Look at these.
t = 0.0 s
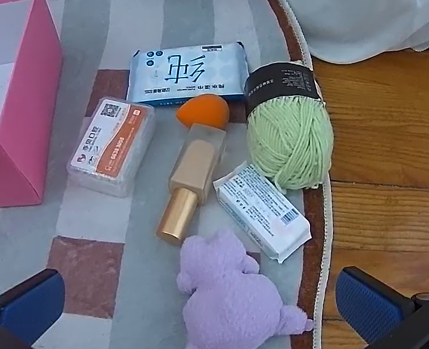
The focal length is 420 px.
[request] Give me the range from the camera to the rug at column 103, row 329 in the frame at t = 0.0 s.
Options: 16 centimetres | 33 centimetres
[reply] 33 centimetres
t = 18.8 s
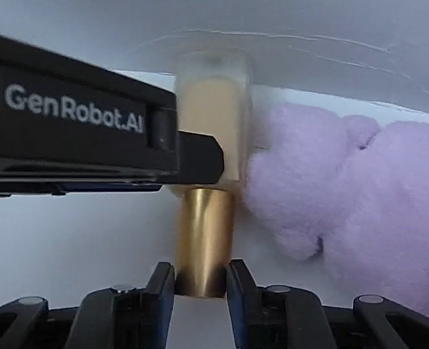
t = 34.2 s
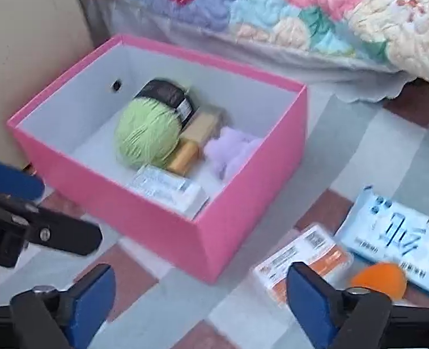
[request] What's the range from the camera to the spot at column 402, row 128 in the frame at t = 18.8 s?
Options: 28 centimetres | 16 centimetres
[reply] 16 centimetres
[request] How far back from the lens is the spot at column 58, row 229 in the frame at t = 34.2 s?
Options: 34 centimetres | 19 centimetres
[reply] 19 centimetres
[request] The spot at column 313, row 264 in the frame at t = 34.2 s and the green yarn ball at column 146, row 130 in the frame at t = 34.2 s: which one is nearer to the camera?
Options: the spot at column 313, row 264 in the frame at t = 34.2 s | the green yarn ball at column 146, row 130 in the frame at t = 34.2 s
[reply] the spot at column 313, row 264 in the frame at t = 34.2 s
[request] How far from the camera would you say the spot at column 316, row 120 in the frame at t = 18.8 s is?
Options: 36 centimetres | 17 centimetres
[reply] 17 centimetres
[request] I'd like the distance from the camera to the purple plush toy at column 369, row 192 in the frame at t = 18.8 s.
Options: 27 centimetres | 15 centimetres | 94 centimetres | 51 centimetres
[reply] 15 centimetres
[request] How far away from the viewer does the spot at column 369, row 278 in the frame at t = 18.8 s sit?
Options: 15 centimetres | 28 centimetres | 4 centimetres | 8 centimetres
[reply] 15 centimetres
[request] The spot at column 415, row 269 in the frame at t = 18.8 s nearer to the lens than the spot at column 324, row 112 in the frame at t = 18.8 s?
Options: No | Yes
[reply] Yes
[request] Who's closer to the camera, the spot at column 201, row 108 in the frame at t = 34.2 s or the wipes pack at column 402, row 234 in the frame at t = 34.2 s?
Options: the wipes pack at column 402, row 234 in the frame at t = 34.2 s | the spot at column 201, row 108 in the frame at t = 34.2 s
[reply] the wipes pack at column 402, row 234 in the frame at t = 34.2 s
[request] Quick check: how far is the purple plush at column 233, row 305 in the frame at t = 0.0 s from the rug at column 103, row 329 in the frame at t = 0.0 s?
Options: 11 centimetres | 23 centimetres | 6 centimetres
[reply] 11 centimetres
